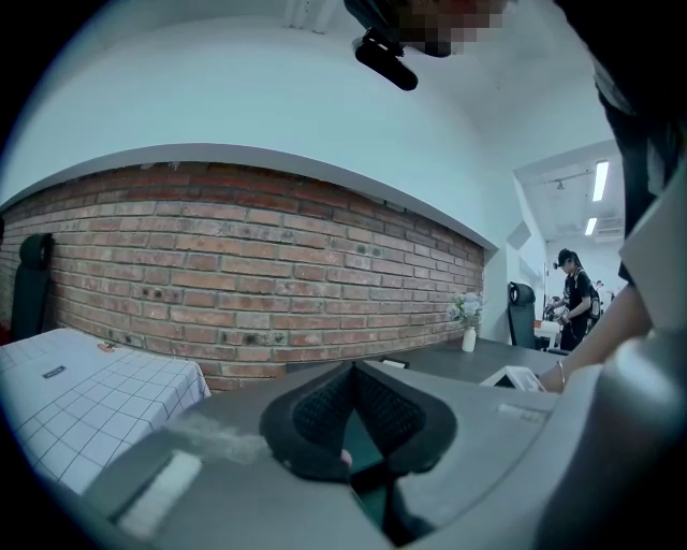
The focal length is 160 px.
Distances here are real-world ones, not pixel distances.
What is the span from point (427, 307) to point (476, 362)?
0.340 meters

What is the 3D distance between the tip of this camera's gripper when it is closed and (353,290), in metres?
0.498

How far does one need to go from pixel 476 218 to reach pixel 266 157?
1.064 m

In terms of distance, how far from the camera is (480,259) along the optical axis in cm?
101.8

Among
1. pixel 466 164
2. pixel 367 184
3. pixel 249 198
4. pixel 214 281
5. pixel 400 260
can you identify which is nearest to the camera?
pixel 214 281

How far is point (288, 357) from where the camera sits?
507 millimetres

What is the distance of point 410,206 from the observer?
2.108 feet

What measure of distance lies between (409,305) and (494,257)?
90.1cm

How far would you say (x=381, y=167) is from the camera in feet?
1.659

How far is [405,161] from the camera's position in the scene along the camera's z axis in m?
0.549

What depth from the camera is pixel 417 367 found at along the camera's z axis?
529mm

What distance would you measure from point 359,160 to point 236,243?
48.2 cm

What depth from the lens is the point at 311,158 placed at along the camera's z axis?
1.354ft

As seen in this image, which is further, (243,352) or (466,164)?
(466,164)

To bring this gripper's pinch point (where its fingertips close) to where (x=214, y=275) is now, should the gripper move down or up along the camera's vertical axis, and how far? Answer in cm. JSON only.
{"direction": "up", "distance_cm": 6.0}

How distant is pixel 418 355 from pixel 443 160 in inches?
38.04

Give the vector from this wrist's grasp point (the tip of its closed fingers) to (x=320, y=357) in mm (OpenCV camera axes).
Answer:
(-100, 237, 440)

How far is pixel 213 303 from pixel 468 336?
106.3cm

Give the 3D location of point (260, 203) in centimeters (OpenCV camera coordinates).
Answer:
(-28.7, -24.8, 47.9)

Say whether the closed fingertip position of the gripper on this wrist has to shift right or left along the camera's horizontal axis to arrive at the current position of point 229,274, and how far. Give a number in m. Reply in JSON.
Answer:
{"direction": "left", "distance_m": 0.373}

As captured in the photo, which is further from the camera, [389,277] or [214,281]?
[389,277]

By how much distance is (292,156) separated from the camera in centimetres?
40.0

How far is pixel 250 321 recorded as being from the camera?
0.466 m

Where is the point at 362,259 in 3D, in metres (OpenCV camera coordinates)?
(0.064, -0.070, 0.625)

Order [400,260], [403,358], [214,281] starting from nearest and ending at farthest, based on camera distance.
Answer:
[214,281] < [403,358] < [400,260]

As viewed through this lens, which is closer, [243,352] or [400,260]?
[243,352]

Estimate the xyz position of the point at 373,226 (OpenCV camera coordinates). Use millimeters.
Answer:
(112, -212, 646)
